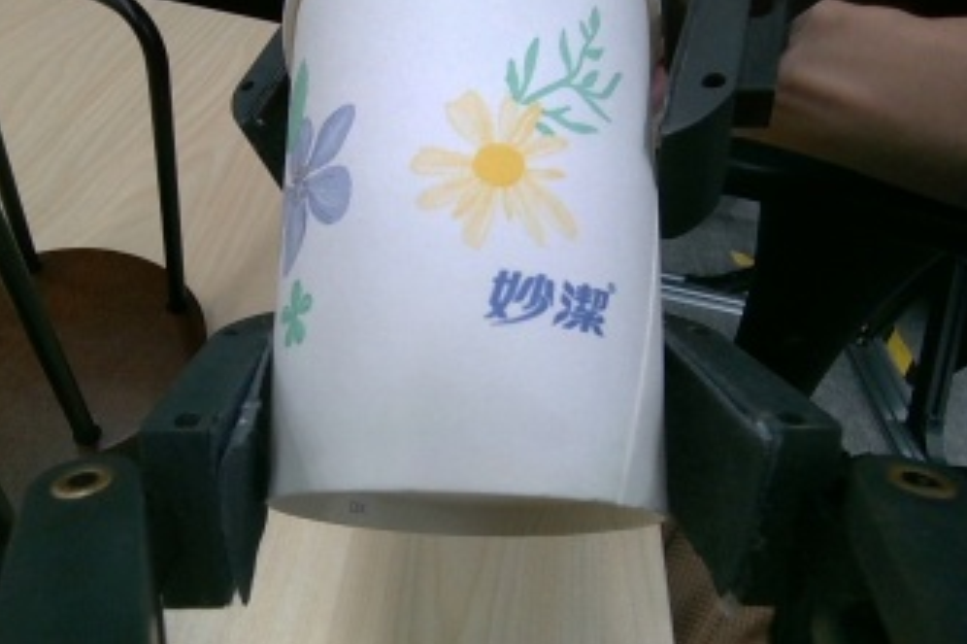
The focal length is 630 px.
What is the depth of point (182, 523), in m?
0.07
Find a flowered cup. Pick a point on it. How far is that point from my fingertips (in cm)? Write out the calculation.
Where the fingertips would meet: at (453, 359), depth ~ 11.4 cm
Flowered cup: at (464, 397), depth ~ 7.2 cm
Forward = object depth - fingertip depth = 7.2 - 11.4 = -4.2 cm
Right of the fingertips ~ -0.2 cm
Down from the fingertips ~ 0.2 cm
Straight-line distance = sqrt(forward**2 + right**2 + down**2) = sqrt((-4.2)**2 + (-0.2)**2 + 0.2**2) = 4.2 cm
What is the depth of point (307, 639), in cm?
18.5
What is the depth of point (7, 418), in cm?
20.9
